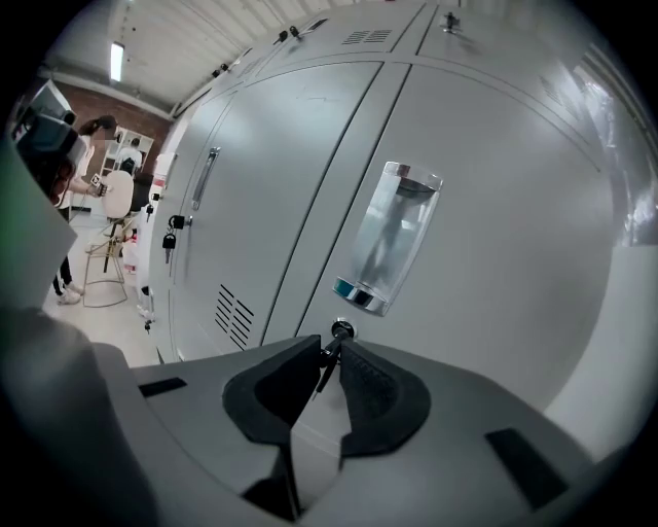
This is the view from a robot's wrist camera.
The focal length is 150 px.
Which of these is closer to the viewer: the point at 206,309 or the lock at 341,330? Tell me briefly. Looks like the lock at 341,330.
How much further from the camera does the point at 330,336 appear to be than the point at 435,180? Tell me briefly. Something like 1.1 in.
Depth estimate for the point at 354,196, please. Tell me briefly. 4.3 in, roughly.
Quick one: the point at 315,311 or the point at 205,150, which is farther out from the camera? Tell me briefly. That's the point at 205,150.
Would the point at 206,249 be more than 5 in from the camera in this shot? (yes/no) Yes
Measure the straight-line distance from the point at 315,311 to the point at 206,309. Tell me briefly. Around 7.2 in.
